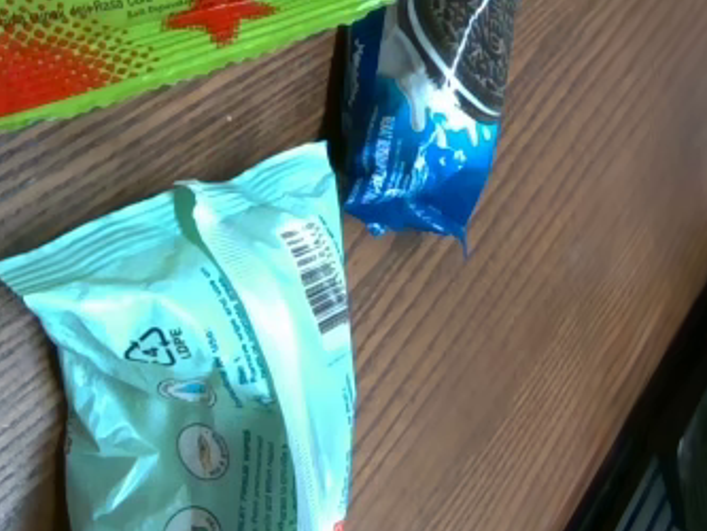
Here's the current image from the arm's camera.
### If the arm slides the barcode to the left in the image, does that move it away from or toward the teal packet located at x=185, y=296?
Toward.

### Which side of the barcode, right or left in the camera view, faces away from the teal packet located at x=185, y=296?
Right.

